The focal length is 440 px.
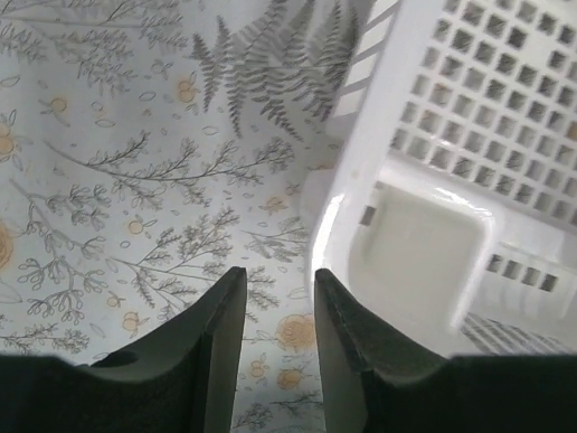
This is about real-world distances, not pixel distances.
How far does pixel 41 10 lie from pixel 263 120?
0.485 ft

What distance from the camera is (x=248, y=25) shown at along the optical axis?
0.934ft

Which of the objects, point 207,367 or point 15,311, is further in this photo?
point 15,311

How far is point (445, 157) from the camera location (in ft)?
1.05

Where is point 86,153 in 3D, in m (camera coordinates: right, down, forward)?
(-0.129, -0.040, 0.277)

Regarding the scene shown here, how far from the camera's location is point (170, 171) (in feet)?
0.95

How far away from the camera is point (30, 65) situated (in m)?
0.26

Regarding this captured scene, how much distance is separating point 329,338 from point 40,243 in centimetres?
24.7

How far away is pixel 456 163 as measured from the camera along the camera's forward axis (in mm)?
323

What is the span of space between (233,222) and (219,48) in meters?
0.12

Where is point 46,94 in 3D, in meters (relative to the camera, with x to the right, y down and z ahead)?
(-0.149, -0.075, 0.266)

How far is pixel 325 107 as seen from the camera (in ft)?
1.00

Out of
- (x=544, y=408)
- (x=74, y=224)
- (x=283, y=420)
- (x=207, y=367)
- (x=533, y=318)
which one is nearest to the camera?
(x=544, y=408)

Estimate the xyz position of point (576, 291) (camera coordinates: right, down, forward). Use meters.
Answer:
(0.255, 0.066, 0.381)

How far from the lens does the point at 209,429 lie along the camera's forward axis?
8.2 centimetres

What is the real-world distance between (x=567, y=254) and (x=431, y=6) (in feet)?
0.94

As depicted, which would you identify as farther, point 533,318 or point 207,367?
point 533,318

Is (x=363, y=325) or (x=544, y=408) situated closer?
(x=544, y=408)

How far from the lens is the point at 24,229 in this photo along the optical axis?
277 mm

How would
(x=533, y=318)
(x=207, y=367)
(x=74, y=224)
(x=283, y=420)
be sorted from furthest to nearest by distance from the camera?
(x=533, y=318)
(x=283, y=420)
(x=74, y=224)
(x=207, y=367)

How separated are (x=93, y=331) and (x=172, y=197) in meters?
0.11

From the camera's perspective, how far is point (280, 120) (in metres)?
0.30

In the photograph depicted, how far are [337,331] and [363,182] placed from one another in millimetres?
89
